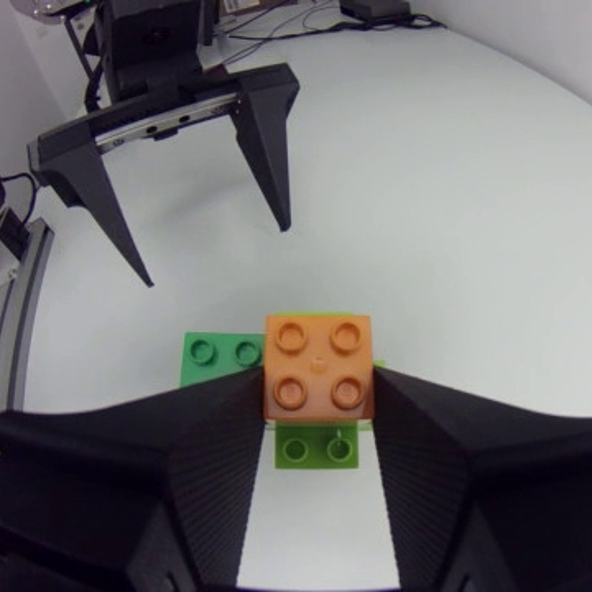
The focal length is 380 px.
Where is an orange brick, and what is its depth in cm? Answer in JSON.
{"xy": [318, 346], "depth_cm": 11.1}
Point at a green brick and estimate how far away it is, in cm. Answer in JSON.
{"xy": [314, 444], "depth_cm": 12.7}
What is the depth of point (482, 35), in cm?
63.6
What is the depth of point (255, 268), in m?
0.344
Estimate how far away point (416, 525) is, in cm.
5.8
